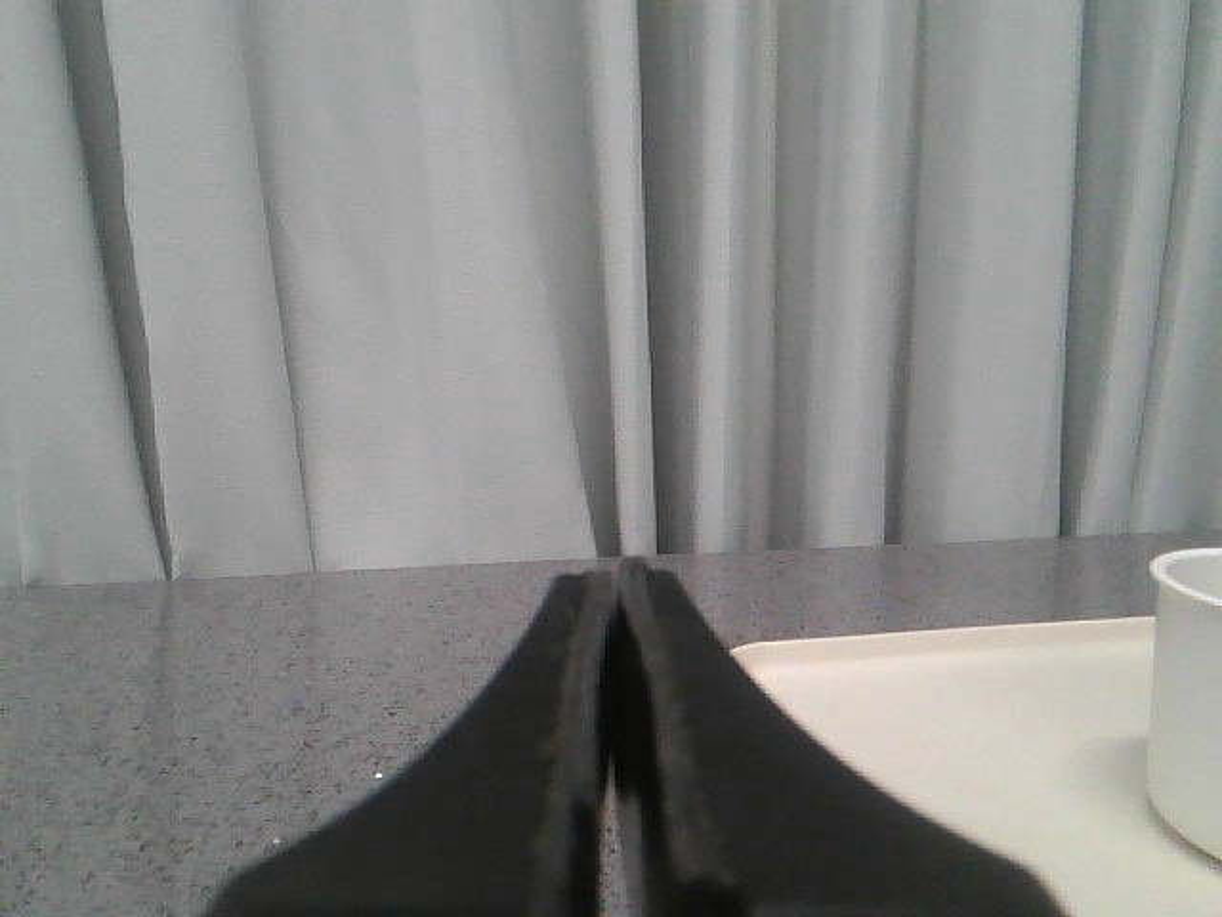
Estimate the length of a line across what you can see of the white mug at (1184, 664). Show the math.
Physical size ≈ 9.6 cm
Edge pixels: (1184, 551), (1184, 837)
Apparent size = 837 - 551 = 286 px
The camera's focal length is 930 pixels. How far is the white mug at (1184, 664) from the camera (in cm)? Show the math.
Distance = focal length · physical size / apparent size = 930 · 9.6 / 286 = 31.2 cm
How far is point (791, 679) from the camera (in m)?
0.445
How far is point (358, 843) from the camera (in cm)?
6.2
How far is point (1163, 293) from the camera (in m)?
0.705
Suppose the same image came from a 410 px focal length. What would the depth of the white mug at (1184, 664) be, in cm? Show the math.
Distance = focal length · physical size / apparent size = 410 · 9.6 / 286 = 13.8 cm
